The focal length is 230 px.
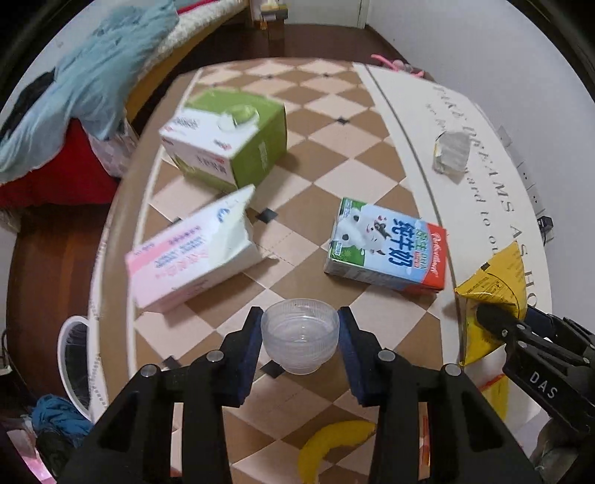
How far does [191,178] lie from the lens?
198 mm

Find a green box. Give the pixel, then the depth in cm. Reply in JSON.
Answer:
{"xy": [227, 142], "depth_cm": 13.9}

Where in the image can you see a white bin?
(76, 367)

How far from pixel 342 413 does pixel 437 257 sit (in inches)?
5.27

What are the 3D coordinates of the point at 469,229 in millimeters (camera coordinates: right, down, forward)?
(174, -24, 186)

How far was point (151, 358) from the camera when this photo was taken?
0.15m

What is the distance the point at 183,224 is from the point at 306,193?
0.346ft

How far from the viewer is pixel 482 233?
7.29 inches

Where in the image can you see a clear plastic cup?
(299, 341)

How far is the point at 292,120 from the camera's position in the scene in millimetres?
226

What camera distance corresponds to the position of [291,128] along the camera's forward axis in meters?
0.22

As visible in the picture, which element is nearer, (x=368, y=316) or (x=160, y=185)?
(x=368, y=316)

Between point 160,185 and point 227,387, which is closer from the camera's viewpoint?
point 227,387

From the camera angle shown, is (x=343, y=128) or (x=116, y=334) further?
(x=343, y=128)

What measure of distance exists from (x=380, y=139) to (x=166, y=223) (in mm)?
236

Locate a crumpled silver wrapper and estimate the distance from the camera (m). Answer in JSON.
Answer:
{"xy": [450, 151], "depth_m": 0.183}

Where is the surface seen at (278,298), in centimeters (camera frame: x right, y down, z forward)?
(-1.6, 3.3, 16.5)

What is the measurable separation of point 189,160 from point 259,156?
60mm

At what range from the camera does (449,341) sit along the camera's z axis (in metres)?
0.15

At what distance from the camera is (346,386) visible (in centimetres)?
14.5

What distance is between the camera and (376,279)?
15.2cm
